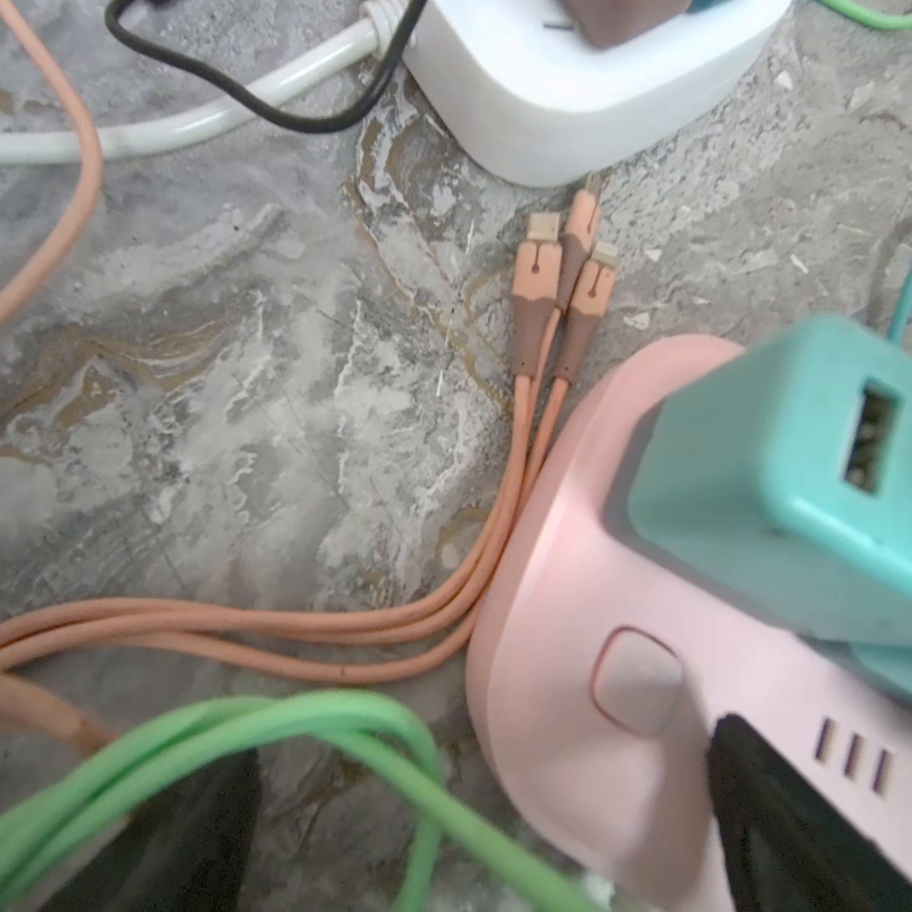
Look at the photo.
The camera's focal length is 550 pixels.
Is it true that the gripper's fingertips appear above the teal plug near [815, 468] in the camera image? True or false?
False
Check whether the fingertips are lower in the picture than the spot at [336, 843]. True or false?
False
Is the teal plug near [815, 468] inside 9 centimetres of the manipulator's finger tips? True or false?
True
